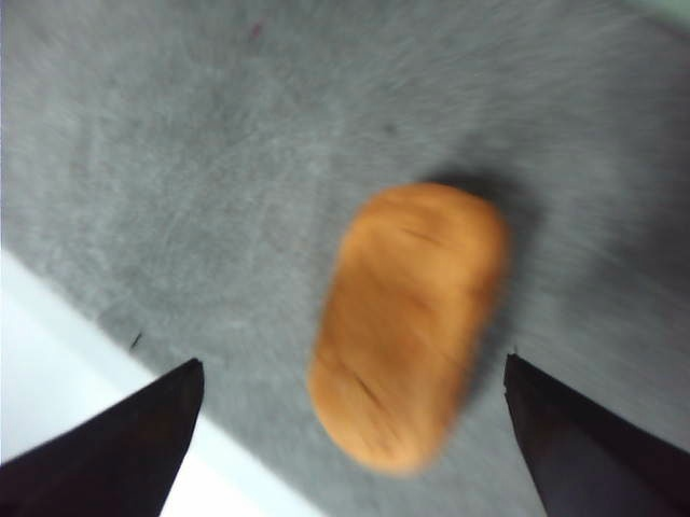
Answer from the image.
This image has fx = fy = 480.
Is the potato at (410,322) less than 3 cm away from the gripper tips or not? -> Yes.
